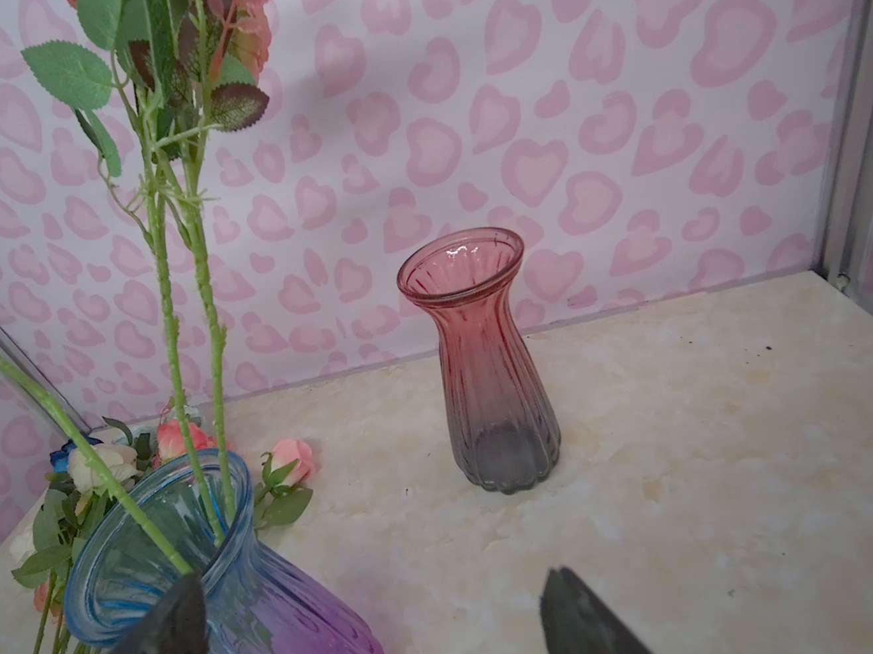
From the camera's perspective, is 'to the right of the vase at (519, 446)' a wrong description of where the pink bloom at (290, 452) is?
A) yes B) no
A) yes
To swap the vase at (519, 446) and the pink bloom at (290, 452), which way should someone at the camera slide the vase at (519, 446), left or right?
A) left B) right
A) left
